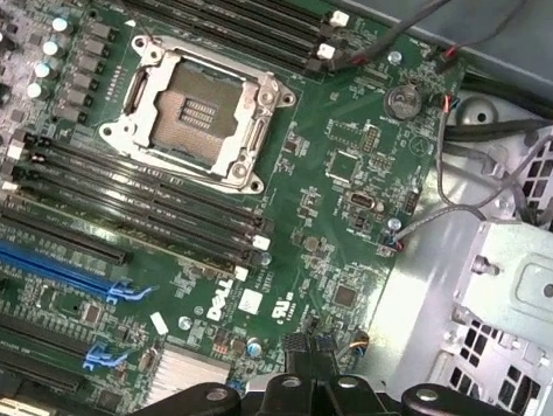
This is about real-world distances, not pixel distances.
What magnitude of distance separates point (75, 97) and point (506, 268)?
249 mm

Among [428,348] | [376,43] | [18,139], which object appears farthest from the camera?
[428,348]

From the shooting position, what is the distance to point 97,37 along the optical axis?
27.3cm

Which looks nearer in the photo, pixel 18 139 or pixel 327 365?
pixel 327 365

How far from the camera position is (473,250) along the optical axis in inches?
8.33

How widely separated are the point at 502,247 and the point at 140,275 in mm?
200

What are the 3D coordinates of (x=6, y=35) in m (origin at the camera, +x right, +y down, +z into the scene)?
(-0.160, -0.102, 0.272)

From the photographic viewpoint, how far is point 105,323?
0.28 meters

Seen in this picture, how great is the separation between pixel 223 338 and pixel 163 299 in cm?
4.3

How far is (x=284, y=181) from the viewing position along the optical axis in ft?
0.92

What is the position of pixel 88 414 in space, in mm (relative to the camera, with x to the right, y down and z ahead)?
(-113, 123, 273)

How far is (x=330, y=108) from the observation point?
280 mm

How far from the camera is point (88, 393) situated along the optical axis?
11.07 inches

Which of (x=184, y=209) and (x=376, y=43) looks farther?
(x=184, y=209)

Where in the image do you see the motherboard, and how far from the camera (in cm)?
[352, 144], 28.1 cm

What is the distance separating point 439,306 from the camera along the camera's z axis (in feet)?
0.99

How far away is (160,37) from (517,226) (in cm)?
21.9

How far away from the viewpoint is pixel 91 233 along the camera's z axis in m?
0.28
